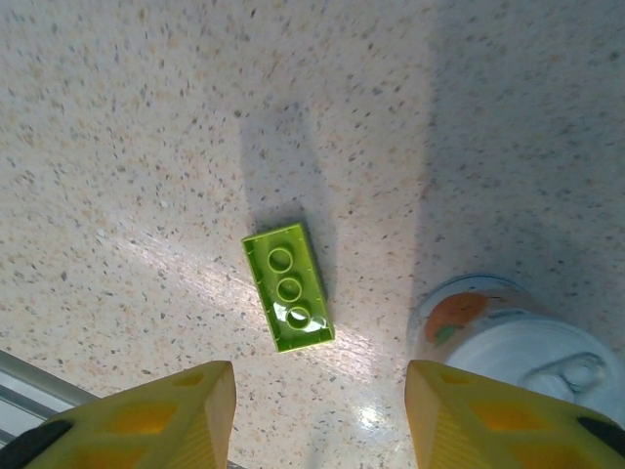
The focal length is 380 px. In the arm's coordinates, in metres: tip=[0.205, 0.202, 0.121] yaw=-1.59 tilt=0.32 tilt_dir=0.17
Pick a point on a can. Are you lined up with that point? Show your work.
Can: pixel (486, 327)
Going straight down, the gripper lands at: (332, 271)
Error right in the image ≈ 0.060 m
Error up in the image ≈ -0.007 m
Image right, in the arm's axes = (cos(yaw), sin(yaw)) = (cos(-1.59), sin(-1.59)) = (-0.019, -1.000)
Image up, in the arm's axes = (-sin(yaw), cos(yaw)) = (1.000, -0.019)
Move = error right × image right + error up × image up = 0.060 × (-0.019, -1.000) + (-0.007) × (1.000, -0.019) = (-0.008, -0.060) m
Target = tip + move = (0.205, 0.202) + (-0.008, -0.060) = (0.197, 0.142) m
Distance to move = √((-0.008)² + (-0.060)²) = 0.061 m
Lined up (within 0.02 m)? 0.061 ≥ 0.02, so no
